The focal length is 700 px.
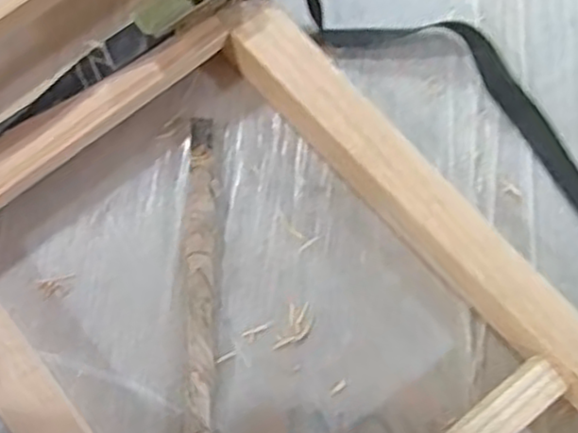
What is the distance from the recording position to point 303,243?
589 mm

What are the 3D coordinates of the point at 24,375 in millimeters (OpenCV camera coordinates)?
(-192, 116, 479)

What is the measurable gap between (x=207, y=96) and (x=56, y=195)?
0.16 meters

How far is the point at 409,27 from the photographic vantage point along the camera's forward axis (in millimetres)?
663

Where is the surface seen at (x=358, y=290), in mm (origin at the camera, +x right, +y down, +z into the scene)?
(56, 61, 582)

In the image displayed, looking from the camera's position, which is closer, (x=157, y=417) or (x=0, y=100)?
(x=157, y=417)

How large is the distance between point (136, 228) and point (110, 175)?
2.00 inches

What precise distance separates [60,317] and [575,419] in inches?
16.28

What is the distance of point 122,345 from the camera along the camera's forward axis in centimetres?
53.5

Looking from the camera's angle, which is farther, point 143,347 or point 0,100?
point 0,100

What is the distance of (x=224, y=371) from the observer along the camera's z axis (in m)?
0.55

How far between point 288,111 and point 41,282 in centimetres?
25.8

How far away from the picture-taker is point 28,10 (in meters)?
0.61

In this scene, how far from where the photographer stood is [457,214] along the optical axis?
0.56m

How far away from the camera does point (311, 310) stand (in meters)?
0.57

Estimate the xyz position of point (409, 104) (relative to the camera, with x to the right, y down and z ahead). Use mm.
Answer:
(102, -96, 641)

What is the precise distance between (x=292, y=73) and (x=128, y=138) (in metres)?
0.15

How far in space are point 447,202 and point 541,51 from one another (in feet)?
0.66

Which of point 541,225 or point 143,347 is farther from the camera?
point 541,225

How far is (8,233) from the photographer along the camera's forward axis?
553 mm

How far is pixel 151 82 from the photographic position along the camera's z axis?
0.57 m
